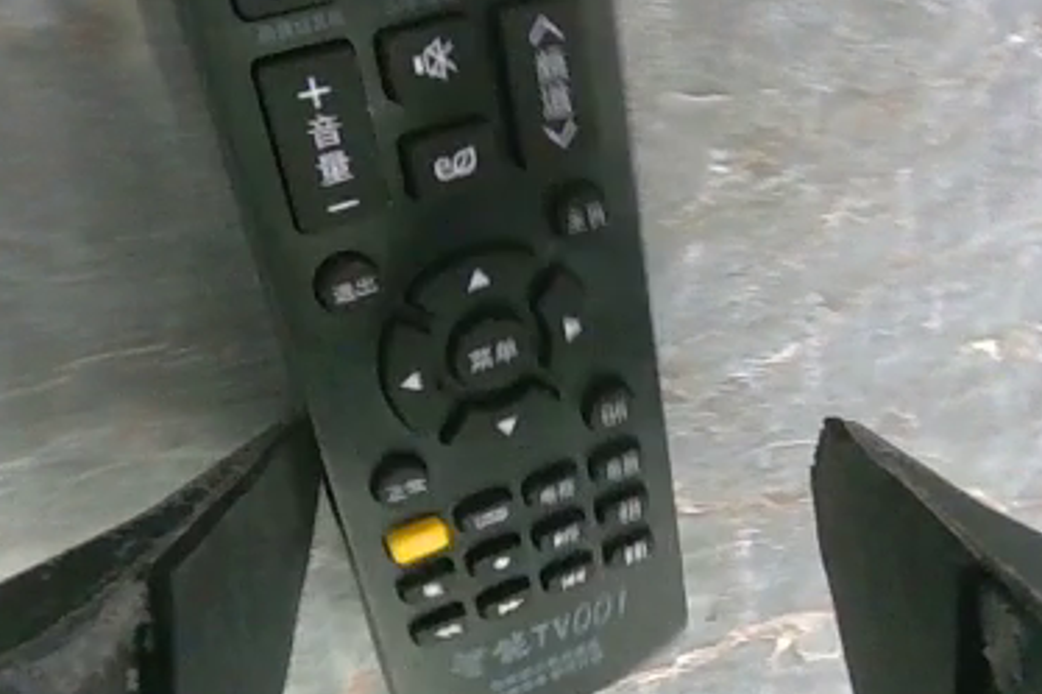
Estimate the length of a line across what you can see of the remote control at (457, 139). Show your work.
Actual size ≈ 4.6 cm
Edge pixels: (240, 201), (623, 92)
Size in the image = √((623 − 240)² + (201 − 92)²) = 398 px
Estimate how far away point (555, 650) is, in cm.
16.3
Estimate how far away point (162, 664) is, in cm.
9.5
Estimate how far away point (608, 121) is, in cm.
13.1
